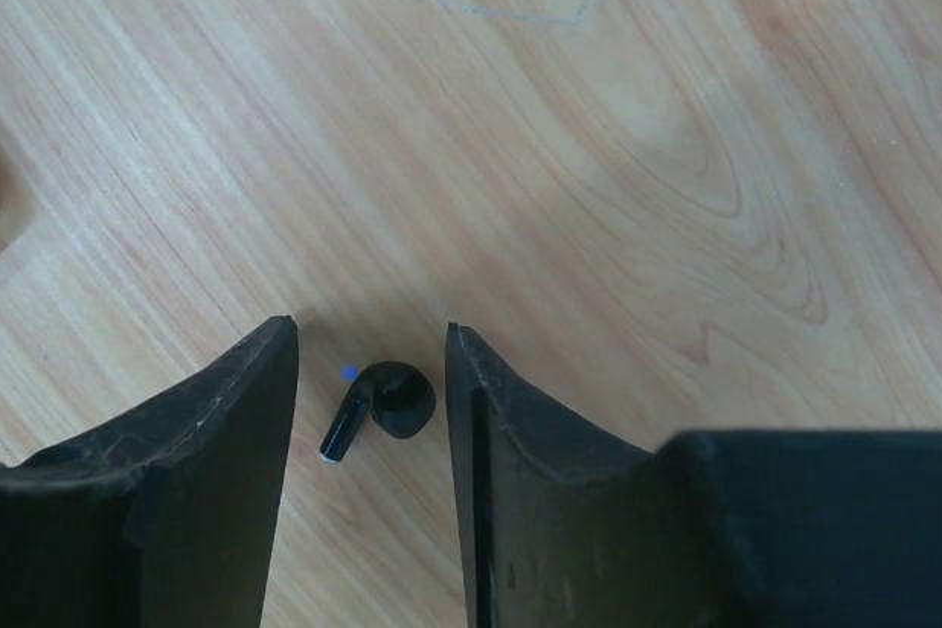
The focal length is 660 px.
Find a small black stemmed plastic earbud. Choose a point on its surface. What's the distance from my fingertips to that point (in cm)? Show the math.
Where the fingertips would meet: pixel (368, 338), depth ≈ 14.9 cm
Small black stemmed plastic earbud: pixel (389, 392), depth ≈ 15.3 cm
Forward = object depth - fingertip depth = 15.3 - 14.9 = 0.4 cm
Right of the fingertips ≈ 0.5 cm
Down from the fingertips ≈ 1.3 cm
Total distance = √(forward² + right² + down²) = √(0.4² + 0.5² + 1.3²) = 1.4 cm
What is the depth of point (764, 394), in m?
0.149
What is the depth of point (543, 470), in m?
0.063
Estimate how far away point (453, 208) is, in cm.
14.8
